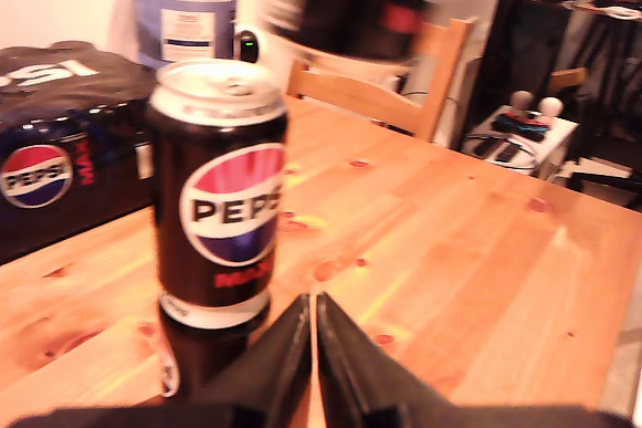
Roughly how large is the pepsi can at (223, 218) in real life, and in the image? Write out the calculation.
True size ~ 13.5 cm
Edge pixels: (212, 59), (232, 326)
Apparent size = sqrt((232 - 212)**2 + (326 - 59)**2) = 268 px
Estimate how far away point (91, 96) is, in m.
0.495
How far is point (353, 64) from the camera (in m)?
0.184
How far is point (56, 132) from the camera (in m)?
0.447
